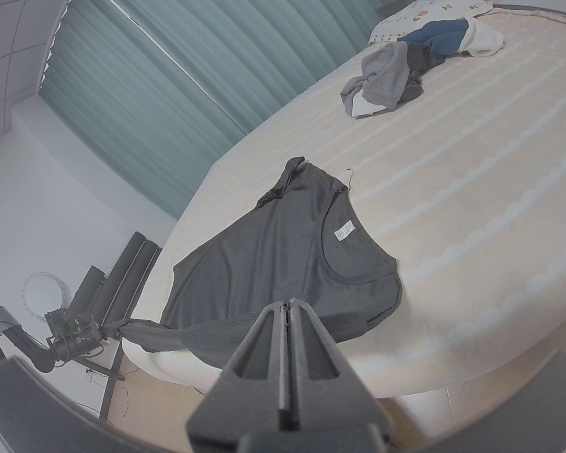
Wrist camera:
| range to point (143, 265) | 76.5 inches |
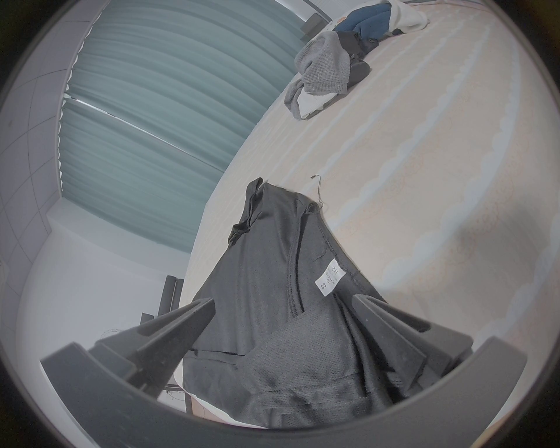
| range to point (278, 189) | 9.6 inches |
